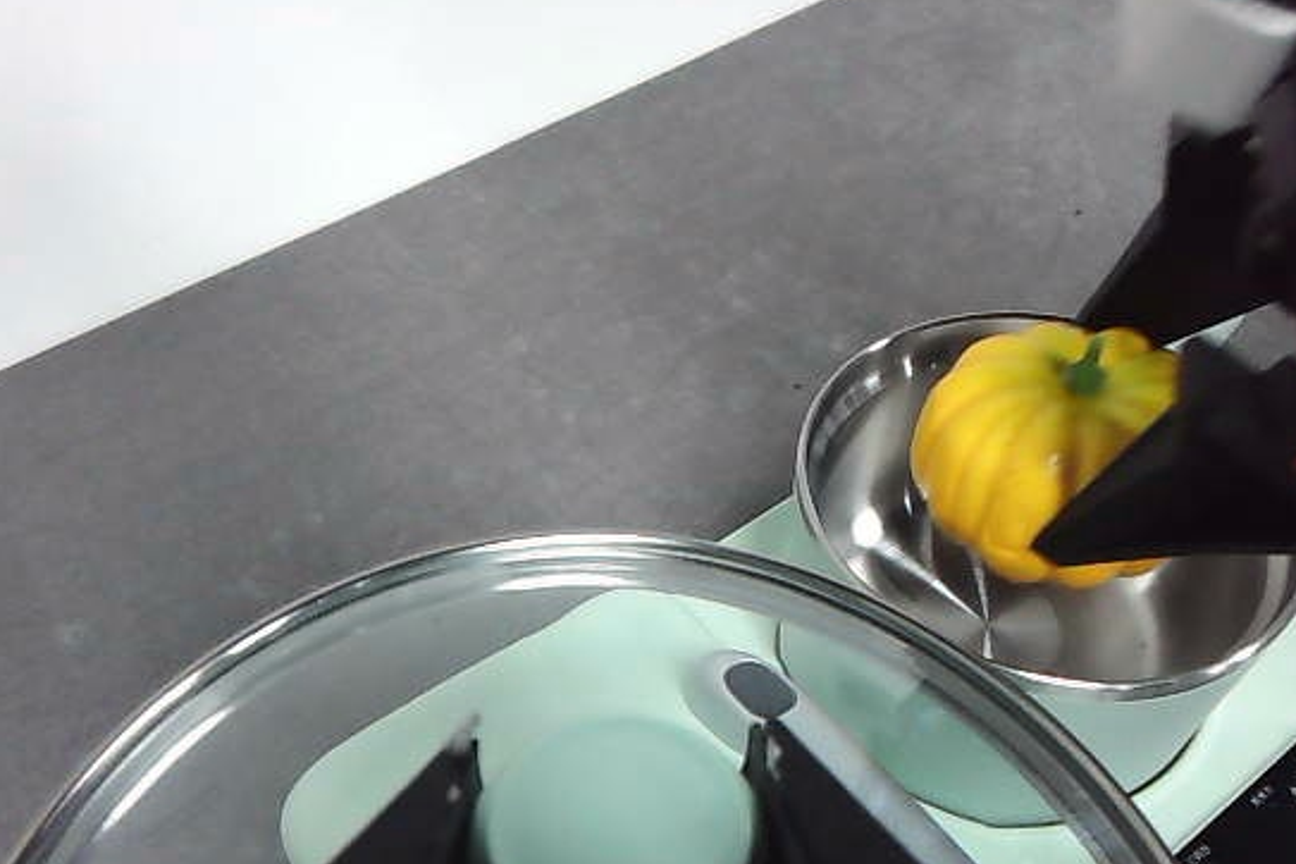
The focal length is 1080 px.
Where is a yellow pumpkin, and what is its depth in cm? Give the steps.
Location: (1037, 406)
Opposite edges: (1025, 582), (1054, 323)
Apparent size = √((1054 - 1025)² + (582 - 323)²) = 261 px
True size ≈ 7.9 cm
Depth = focal length × true size / apparent size = 1080 × 7.9 / 261 = 32.7 cm
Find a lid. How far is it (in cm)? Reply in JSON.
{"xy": [352, 652], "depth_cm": 17.4}
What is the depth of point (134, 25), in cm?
54.1
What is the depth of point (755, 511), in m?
0.527
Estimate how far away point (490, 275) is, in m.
0.645
